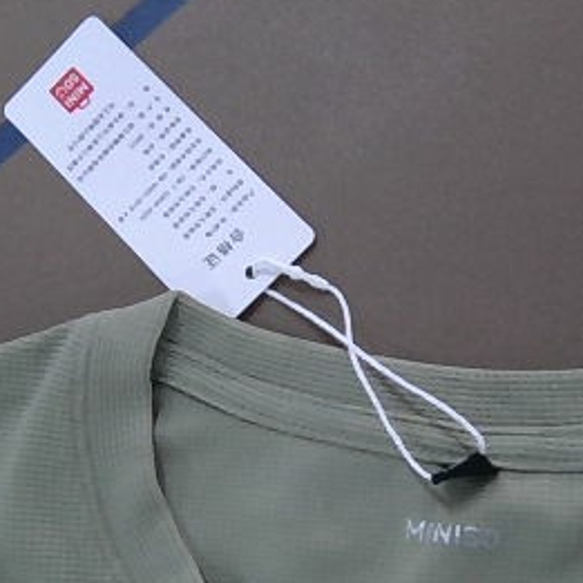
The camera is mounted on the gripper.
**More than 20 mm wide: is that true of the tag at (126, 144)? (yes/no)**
yes

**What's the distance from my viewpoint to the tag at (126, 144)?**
29.7 cm

